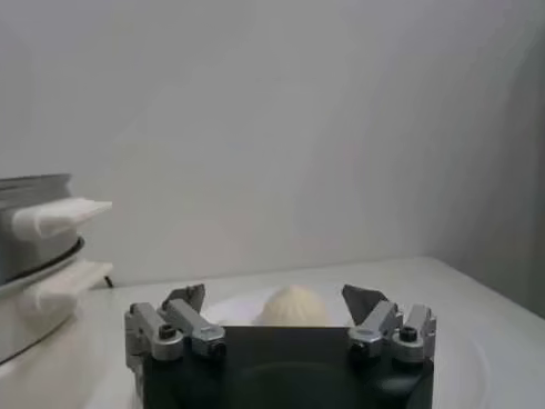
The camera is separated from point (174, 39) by 23.5 inches.
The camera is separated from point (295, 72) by 24.6 inches.
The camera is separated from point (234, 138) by 25.1 inches.
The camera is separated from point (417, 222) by 27.7 inches.
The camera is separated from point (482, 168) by 27.6 inches.
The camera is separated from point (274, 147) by 25.4 inches.
